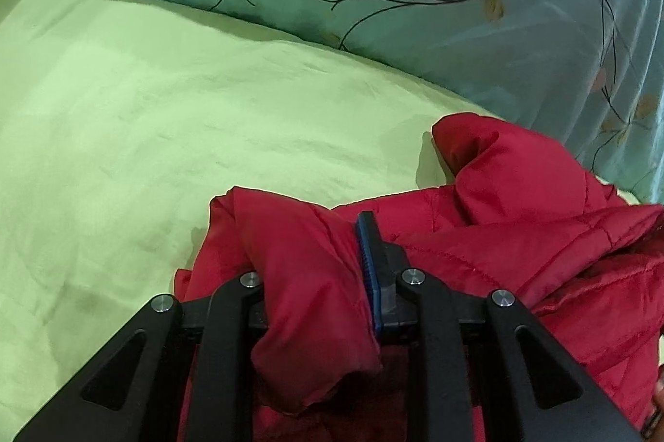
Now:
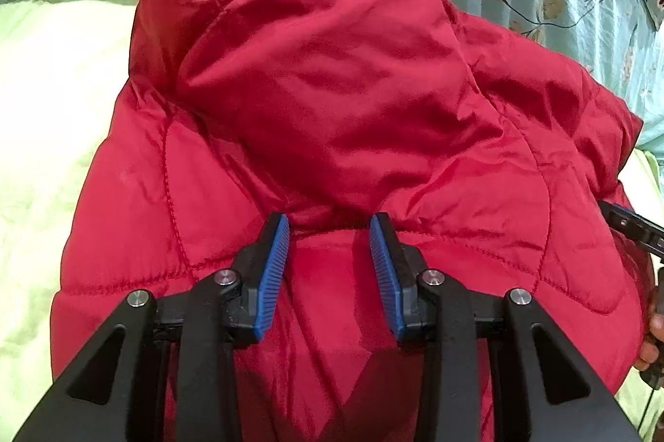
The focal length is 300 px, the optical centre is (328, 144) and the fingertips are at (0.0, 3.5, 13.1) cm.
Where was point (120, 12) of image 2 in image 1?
[192, 32]
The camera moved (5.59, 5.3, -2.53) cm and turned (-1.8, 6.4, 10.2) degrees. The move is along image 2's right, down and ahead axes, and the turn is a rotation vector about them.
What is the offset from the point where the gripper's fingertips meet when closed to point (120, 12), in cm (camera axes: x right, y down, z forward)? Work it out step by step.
Same point in image 1: (192, 32)
Lens distortion: too large to triangulate
Depth by eye ≈ 20.2 cm
Right of the camera ≈ -18.8 cm
Down from the camera ≈ -11.9 cm
Offset = (right, down, depth) - fingertips = (-18.8, -11.9, 20.2) - (0.0, 3.5, 13.1) = (-18.8, -15.4, 7.1) cm
Between the fingers? no
